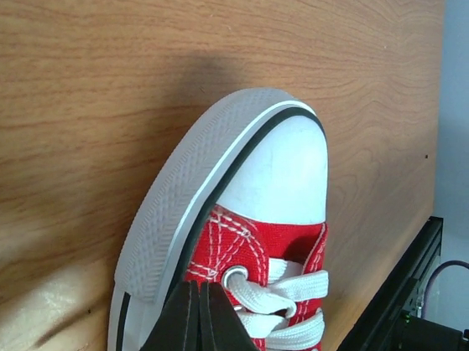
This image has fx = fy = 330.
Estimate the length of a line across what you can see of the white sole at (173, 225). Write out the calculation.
Physical span ≈ 9.9 cm
Opposite edges: (110, 308), (278, 90)
Span in pixels = √((278 − 110)² + (308 − 90)²) = 275 px
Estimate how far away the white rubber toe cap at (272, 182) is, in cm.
11.2
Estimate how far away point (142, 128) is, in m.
0.122
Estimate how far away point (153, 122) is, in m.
0.125
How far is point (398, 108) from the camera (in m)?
0.354
